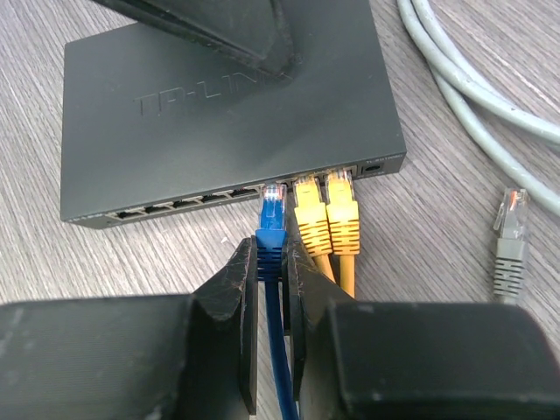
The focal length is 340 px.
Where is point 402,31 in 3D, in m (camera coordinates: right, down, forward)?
(0.062, -0.091, 0.174)

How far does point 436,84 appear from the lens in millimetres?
164

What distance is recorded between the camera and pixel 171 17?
109 mm

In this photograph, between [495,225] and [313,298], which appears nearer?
[313,298]

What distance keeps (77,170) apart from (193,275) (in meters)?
0.074

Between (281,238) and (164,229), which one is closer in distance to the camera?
(281,238)

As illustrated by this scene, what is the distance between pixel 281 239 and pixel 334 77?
7.3 cm

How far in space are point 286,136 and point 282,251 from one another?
48 millimetres

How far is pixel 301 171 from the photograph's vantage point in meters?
0.142

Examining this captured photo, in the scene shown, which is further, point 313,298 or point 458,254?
point 458,254

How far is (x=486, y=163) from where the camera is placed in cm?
15.2

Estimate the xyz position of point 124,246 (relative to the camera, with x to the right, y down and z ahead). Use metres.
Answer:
(-0.081, 0.019, 0.176)

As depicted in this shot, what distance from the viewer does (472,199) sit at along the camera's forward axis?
149 mm

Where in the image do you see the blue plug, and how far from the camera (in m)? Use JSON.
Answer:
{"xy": [272, 223], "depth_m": 0.145}

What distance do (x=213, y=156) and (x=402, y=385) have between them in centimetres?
13.2

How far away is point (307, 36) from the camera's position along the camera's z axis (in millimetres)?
154

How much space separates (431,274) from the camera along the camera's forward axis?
0.145m

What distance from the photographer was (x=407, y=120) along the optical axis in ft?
0.535
